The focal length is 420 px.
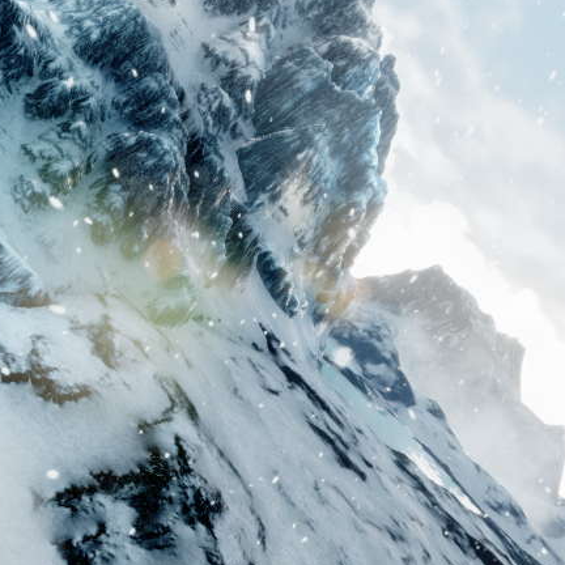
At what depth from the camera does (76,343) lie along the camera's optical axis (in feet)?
20.8

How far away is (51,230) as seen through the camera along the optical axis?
764 centimetres

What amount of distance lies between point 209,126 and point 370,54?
16219 millimetres

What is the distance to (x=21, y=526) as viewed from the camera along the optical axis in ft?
12.6

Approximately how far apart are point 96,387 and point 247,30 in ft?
84.0

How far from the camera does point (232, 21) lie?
83.0 ft

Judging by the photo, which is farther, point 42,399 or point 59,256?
point 59,256

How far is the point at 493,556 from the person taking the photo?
54.3ft

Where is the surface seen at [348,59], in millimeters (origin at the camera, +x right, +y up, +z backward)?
(4596, 15707, -29345)

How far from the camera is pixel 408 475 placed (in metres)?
19.3

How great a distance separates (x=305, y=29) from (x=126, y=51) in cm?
2593

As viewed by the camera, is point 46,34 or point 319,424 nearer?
point 46,34

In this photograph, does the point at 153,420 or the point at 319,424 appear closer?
the point at 153,420

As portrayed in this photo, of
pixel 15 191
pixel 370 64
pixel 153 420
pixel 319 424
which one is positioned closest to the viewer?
pixel 153 420

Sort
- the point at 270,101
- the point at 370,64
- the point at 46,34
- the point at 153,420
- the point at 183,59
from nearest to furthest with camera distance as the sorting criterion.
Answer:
1. the point at 153,420
2. the point at 46,34
3. the point at 183,59
4. the point at 270,101
5. the point at 370,64

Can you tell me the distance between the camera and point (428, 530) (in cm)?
1469

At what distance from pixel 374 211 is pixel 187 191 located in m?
22.1

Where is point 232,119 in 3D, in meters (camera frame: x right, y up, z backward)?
(-2.78, 8.89, -22.60)

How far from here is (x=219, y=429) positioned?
8158 millimetres

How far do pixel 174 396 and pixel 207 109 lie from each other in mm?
16424

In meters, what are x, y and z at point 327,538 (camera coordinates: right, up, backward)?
(0.86, -4.95, -8.21)

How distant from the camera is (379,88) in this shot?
132ft

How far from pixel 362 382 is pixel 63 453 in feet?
119
